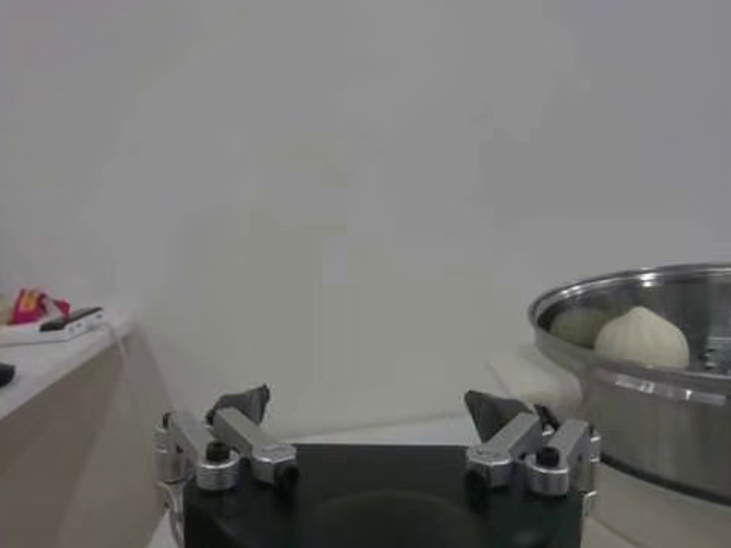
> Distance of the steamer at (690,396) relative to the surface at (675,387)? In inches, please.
0.3 in
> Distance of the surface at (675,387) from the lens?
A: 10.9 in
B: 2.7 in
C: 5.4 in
A
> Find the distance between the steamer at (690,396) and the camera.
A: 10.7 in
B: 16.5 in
A
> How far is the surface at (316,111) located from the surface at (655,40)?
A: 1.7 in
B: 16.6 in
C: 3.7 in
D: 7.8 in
B
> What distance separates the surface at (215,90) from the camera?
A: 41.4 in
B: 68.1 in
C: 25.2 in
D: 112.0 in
C
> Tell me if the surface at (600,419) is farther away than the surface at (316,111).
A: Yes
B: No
B
